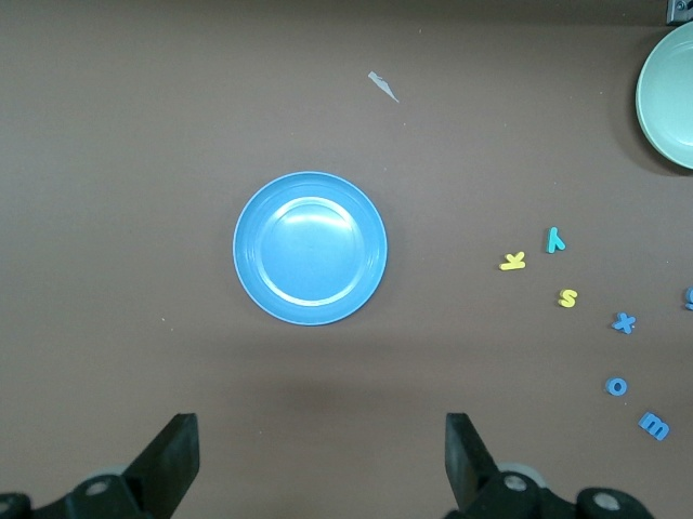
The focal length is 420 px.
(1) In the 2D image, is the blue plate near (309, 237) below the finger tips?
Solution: no
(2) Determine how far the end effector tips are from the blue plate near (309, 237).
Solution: 41 centimetres
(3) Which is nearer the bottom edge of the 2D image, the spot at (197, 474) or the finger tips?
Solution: the spot at (197, 474)
